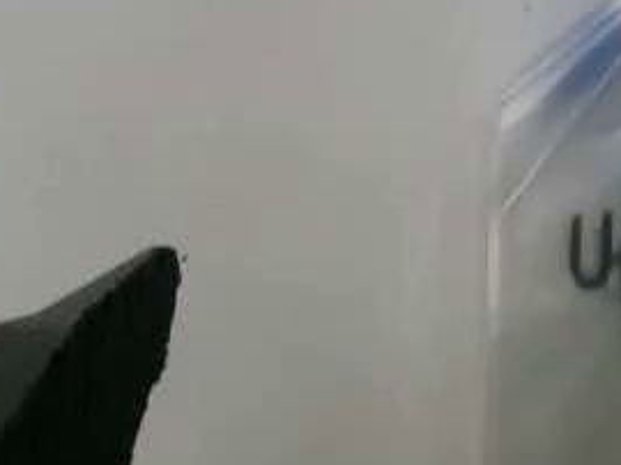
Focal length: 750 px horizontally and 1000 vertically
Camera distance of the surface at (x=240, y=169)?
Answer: Approx. 0.401 m.
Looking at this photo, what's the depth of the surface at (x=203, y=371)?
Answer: Approx. 0.412 m.
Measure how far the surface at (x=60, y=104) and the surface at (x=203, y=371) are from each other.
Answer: Approx. 0.125 m.
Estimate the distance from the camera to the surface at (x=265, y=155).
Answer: Approx. 0.400 m.
